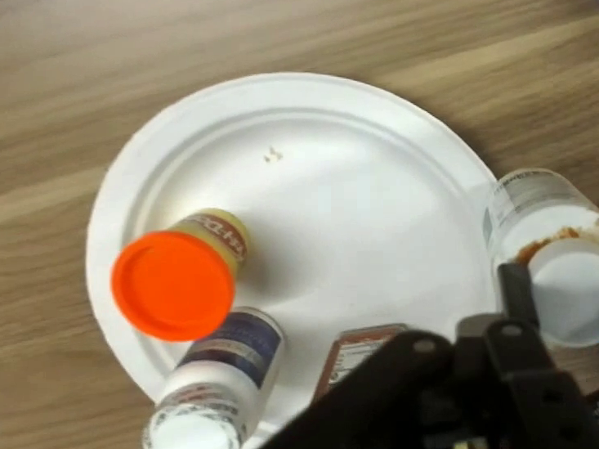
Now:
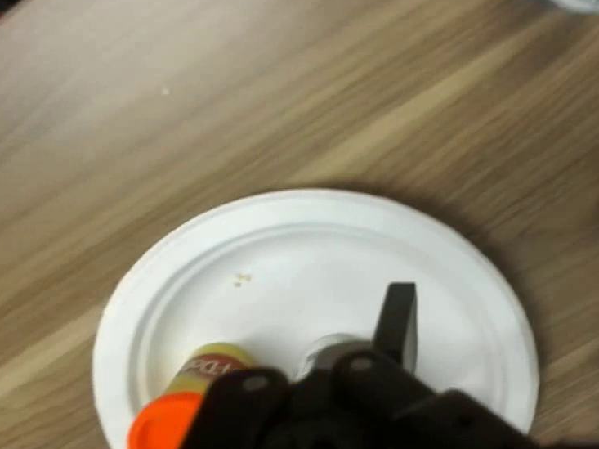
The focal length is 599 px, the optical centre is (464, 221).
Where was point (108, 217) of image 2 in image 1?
[136, 82]
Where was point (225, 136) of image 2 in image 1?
[274, 38]
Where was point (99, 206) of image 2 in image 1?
[131, 70]
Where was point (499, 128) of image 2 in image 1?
[530, 106]
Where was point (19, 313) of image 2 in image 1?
[17, 152]
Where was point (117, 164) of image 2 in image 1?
[162, 34]
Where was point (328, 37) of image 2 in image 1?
out of view
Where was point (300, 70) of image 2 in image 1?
out of view
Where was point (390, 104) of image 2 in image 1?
[437, 53]
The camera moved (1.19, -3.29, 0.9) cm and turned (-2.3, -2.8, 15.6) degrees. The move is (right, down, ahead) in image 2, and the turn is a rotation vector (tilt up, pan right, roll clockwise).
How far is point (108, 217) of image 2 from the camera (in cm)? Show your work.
Same point in image 1: (136, 82)
Lens distortion: small
Without the rotation = (136, 82) rotated by (2.3, 2.8, -15.6) degrees = (143, 149)
Disparity in y = 149 - 217 = -68 px
Pixels from centre = 149 - 221 = -72 px
Depth = (focal length * move down - pixels from centre * move ahead) / disparity = (599 * (-3.29) - (-72) * 0.9) / (-68) = (-1970.71 - (-64.8)) / (-68) = -1905.91 / (-68) = 28.0 cm
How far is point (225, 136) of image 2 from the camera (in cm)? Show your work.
Same point in image 1: (274, 38)
Lens distortion: small
Without the rotation = (274, 38) rotated by (2.3, 2.8, -15.6) degrees = (259, 69)
Disparity in y = 69 - 136 = -67 px
Pixels from centre = 69 - 221 = -152 px
Depth = (focal length * move down - pixels from centre * move ahead) / disparity = (599 * (-3.29) - (-152) * 0.9) / (-67) = (-1970.71 - (-136.8)) / (-67) = -1833.91 / (-67) = 27.4 cm
